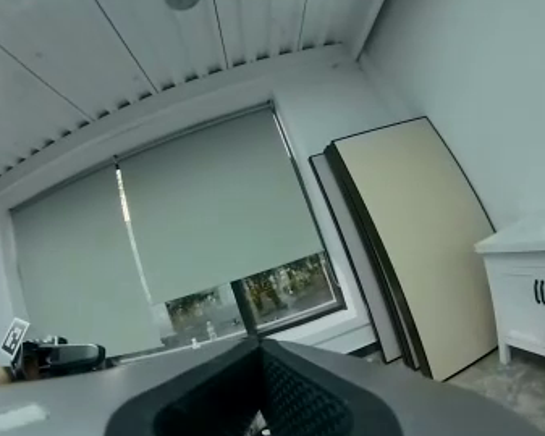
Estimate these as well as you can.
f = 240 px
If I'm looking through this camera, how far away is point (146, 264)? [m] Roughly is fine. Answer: Around 2.2 metres.
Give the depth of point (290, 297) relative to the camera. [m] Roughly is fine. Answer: It's about 2.3 metres away.
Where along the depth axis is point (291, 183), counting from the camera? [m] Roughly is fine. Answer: It's roughly 2.4 metres from the lens.
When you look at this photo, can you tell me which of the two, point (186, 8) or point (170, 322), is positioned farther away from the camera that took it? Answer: Point (170, 322) lies farther out.
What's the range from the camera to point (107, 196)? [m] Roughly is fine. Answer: I'd estimate 2.3 metres.
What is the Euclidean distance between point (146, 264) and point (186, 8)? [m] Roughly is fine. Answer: Estimated: 2.2 metres.
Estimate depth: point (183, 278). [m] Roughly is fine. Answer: About 2.2 metres.
